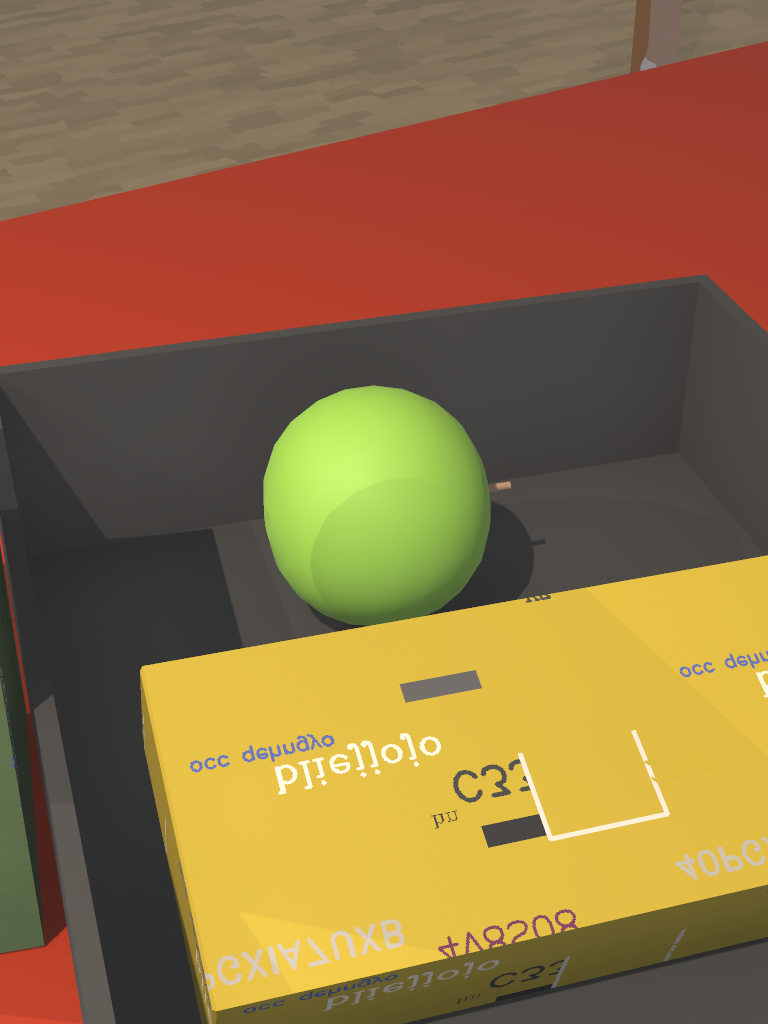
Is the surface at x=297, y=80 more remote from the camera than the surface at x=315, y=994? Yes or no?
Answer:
Yes
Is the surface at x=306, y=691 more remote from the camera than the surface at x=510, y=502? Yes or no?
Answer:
No
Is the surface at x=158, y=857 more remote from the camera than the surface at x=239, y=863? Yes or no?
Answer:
Yes
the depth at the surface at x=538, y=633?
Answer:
42.8 centimeters
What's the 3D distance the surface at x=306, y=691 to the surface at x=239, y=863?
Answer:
5.0 centimeters
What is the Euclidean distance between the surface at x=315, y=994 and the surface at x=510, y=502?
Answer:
26.1 centimeters
